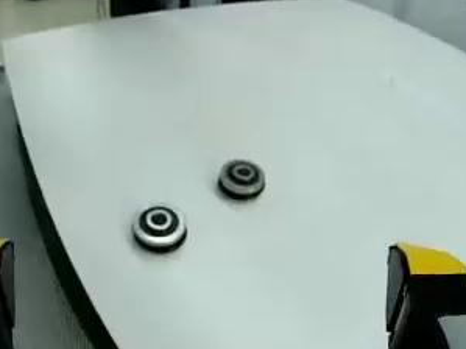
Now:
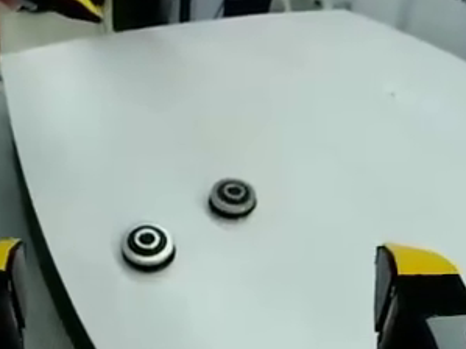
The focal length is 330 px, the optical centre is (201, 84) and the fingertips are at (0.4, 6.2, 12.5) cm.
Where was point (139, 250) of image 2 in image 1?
[151, 230]
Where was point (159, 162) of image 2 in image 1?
[166, 144]
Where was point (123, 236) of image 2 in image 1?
[135, 216]
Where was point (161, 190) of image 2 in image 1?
[167, 175]
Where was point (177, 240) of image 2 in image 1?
[188, 222]
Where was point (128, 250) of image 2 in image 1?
[140, 230]
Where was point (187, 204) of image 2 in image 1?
[197, 186]
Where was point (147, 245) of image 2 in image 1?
[159, 226]
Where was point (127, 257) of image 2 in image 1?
[138, 238]
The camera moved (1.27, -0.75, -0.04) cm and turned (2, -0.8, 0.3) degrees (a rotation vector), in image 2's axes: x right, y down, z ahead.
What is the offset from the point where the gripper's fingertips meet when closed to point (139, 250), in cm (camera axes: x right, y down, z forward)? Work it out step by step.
Match in image 1: (151, 230)
Lens distortion: too large to triangulate
Depth by eye ~ 22.6 cm
Right of the camera ~ -4.7 cm
Down from the camera ~ 12.6 cm
From the fingertips = (right, down, depth) - fingertips = (-4.7, 12.6, 22.6) - (0.4, 6.2, 12.5) = (-5.1, 6.4, 10.1) cm
If I closed now, would that point be between the fingertips? no
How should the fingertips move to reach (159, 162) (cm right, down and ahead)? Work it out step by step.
Match in image 1: (166, 144)
Lens distortion: small
With the camera's turn undone = (166, 144) rotated by (-2, 0.8, -0.3) degrees = (171, 156)
Shift in x = 171 - 159 = 12 px
Pixels from centre = 171 - 201 = -30 px
Depth = (focal length * move right - pixels from centre * move ahead) / shift = (330 * 1.27 - (-30) * (-0.04)) / 12 = (419.1 - 1.2) / 12 = 417.9 / 12 = 34.8 cm
Right of the camera ~ -4.5 cm
Down from the camera ~ 8.5 cm
From the fingertips = (right, down, depth) - fingertips = (-4.5, 8.5, 34.8) - (0.4, 6.2, 12.5) = (-4.9, 2.3, 22.3) cm
If I closed now, would that point be between the fingertips? no
